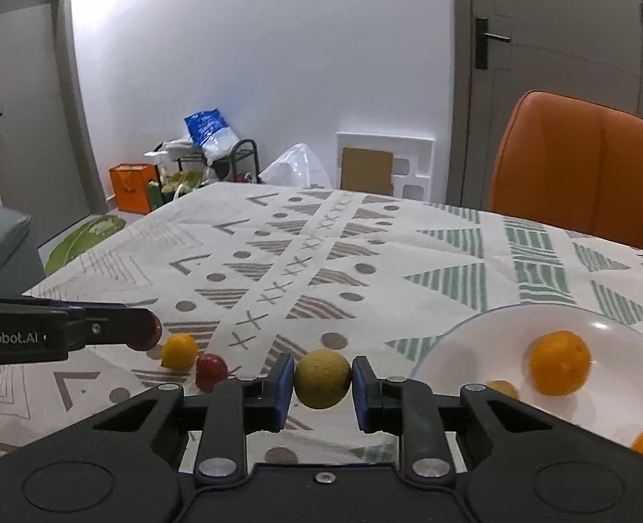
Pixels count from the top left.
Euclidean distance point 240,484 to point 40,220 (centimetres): 284
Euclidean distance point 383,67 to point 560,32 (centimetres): 81
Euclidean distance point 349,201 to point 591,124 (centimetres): 51
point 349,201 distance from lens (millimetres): 460
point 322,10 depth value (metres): 1.38
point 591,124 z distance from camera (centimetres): 51
